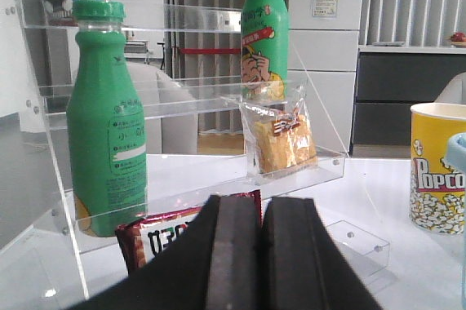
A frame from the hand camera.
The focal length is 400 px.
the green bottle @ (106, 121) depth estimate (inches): 13.5
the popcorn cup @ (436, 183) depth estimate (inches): 22.7
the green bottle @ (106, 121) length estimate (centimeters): 19.4
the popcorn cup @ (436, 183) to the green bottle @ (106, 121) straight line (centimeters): 45.5
